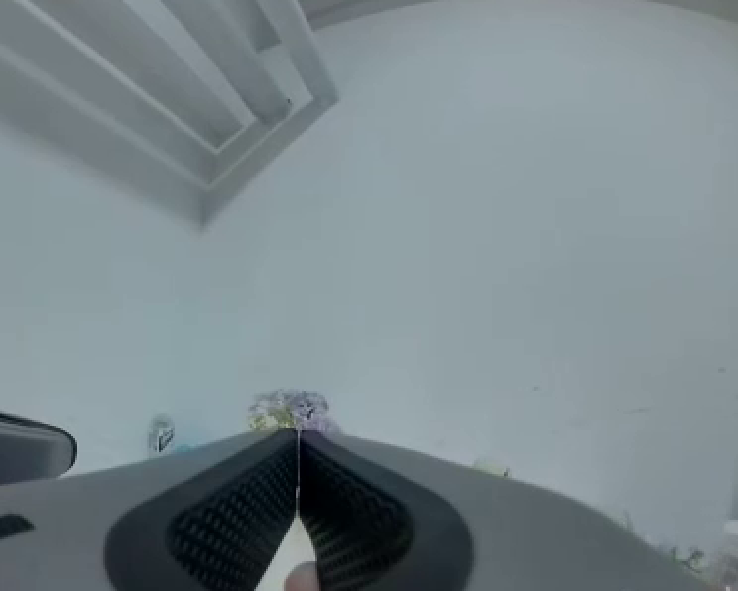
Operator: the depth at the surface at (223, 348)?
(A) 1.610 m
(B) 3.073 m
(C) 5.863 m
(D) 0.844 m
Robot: D
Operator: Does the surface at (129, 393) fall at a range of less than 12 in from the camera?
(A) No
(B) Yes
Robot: A
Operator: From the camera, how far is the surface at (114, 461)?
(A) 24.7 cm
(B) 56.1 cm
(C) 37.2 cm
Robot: B
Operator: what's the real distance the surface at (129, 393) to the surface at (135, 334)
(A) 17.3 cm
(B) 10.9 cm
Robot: A
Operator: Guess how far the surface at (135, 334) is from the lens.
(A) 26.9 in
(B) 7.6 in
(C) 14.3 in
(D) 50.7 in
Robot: A
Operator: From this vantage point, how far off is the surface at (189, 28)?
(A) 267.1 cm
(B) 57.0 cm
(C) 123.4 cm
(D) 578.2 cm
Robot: B
